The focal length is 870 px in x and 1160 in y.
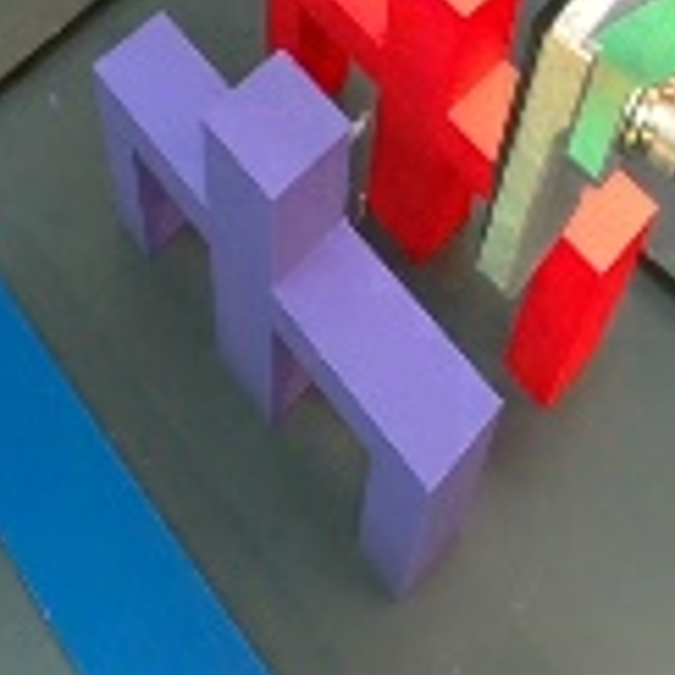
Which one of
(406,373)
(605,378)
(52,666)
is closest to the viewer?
(406,373)

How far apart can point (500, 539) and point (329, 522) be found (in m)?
0.06

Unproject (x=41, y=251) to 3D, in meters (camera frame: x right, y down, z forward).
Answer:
(-0.116, -0.025, 0.332)

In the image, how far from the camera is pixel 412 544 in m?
0.26

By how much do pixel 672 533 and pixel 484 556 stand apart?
65 millimetres

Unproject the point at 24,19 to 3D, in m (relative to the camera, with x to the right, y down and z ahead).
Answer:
(-0.136, -0.104, 0.360)

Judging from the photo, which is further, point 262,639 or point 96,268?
point 96,268

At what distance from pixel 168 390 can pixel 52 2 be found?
0.15m

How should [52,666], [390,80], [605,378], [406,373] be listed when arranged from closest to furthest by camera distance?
1. [406,373]
2. [52,666]
3. [390,80]
4. [605,378]

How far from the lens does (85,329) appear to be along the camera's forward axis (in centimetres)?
32.1

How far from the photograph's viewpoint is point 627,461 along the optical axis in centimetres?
31.7

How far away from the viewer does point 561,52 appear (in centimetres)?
11.5

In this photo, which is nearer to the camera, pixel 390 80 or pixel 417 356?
pixel 417 356

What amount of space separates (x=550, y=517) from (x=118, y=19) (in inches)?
9.60

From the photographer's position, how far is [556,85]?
11.8 centimetres

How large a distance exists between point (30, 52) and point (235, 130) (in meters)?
0.18

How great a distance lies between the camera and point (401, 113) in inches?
12.02

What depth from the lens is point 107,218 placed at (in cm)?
34.0

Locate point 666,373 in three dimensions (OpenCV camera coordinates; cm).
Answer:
(12.1, 0.9, 33.2)

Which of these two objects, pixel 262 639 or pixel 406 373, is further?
pixel 262 639

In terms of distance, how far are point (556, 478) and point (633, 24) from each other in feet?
0.71

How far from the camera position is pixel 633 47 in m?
0.11

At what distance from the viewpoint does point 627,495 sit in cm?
31.2
